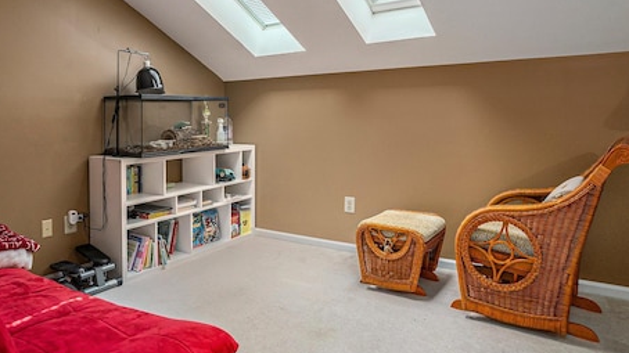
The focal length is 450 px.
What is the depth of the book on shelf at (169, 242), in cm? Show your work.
Endpoints: (166, 220), (166, 264)
Physical size ≈ 35.7 cm
Apparent size = 264 − 220 = 44 px
Depth = focal length × physical size / apparent size = 450 × 35.7 / 44 = 365.1 cm
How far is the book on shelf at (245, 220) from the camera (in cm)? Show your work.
Endpoints: (244, 204), (246, 234)
Physical size ≈ 29.0 cm
Apparent size = √((246 − 244)² + (234 − 204)²) = 30 px
Depth = focal length × physical size / apparent size = 450 × 29.0 / 30 = 435.0 cm
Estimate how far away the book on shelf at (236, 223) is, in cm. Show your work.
Endpoints: (235, 204), (235, 237)
Physical size ≈ 31.2 cm
Apparent size = 237 − 204 = 33 px
Depth = focal length × physical size / apparent size = 450 × 31.2 / 33 = 425.5 cm
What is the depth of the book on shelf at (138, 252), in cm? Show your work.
Endpoints: (140, 234), (138, 272)
Physical size ≈ 27.4 cm
Apparent size = √((140 − 138)² + (272 − 234)²) = 38 px
Depth = focal length × physical size / apparent size = 450 × 27.4 / 38 = 324.5 cm
